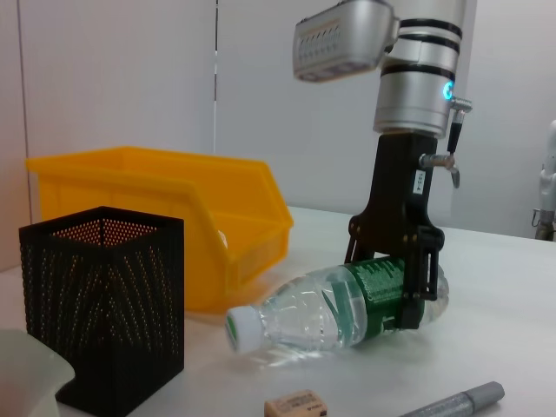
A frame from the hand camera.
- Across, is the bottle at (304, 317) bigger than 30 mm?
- Yes
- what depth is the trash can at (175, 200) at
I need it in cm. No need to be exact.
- ~44 cm
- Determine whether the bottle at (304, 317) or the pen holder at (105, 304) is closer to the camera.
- The pen holder
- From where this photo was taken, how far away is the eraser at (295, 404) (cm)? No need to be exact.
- ~32 cm
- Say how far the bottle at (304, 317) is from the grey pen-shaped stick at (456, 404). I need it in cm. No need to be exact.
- ~11 cm
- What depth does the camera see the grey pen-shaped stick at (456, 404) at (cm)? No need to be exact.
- ~33 cm
